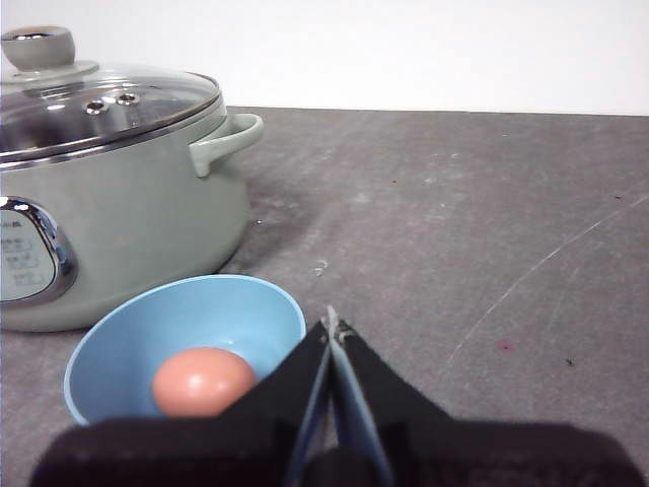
Checking the point at [511, 256] against the plate @ [112, 345], the one with less depth is the plate @ [112, 345].
The point at [544, 163] appears at a camera distance of 21.1 inches.
From the viewpoint of this photo, the point at [548, 304] is 12.9 inches away.
Of the point at [31, 383] and the point at [308, 288], the one sitting further away is the point at [308, 288].
